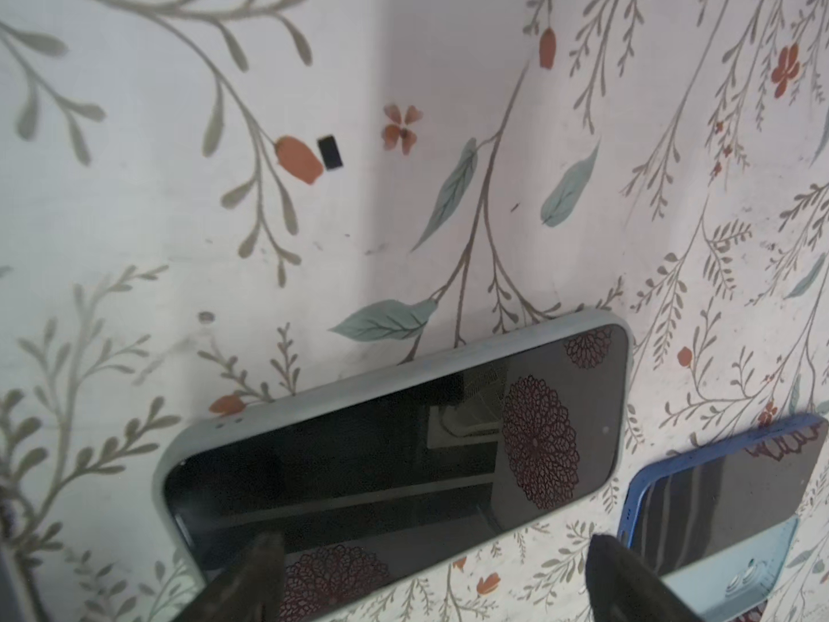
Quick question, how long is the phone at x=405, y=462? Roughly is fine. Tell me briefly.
About 14 centimeters, I think.
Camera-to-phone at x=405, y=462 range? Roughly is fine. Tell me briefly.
Approximately 12 centimeters.
